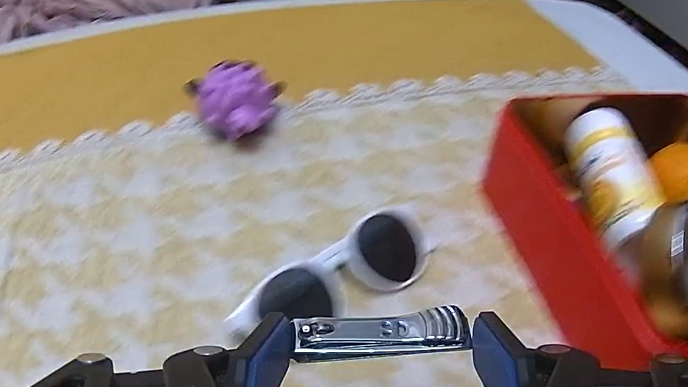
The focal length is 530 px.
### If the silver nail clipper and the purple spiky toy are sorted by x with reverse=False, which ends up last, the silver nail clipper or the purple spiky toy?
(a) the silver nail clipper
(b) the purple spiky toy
a

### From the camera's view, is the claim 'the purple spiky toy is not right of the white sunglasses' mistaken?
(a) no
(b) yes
a

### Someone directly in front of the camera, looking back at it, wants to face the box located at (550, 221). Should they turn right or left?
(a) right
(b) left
b

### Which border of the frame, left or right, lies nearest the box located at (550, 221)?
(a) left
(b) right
b

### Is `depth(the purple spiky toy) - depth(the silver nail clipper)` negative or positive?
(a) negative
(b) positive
b

